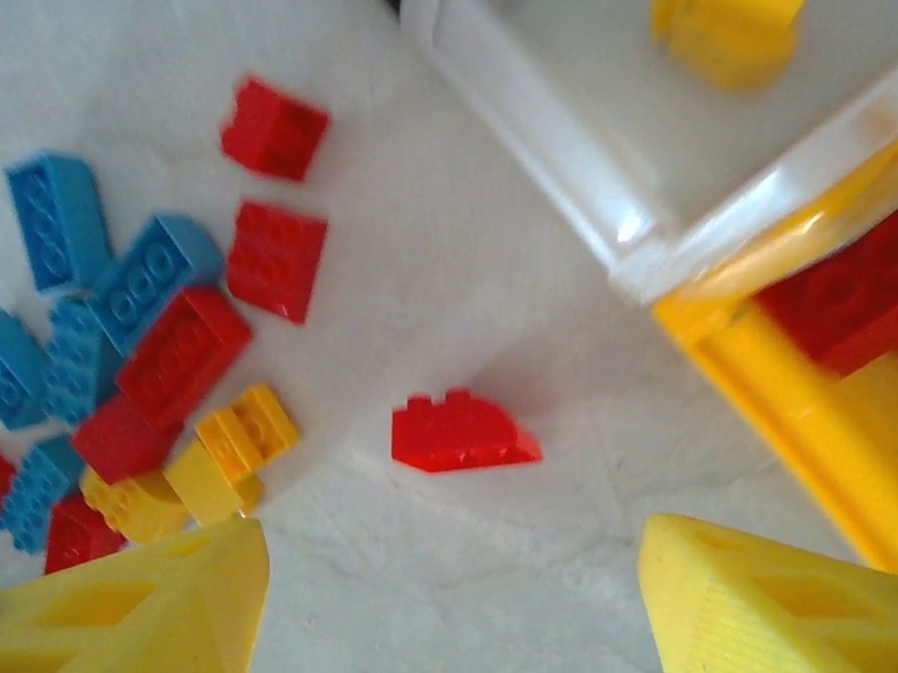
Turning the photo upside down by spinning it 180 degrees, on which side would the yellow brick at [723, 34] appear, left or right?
left
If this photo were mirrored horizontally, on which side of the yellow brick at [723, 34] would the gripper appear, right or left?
right
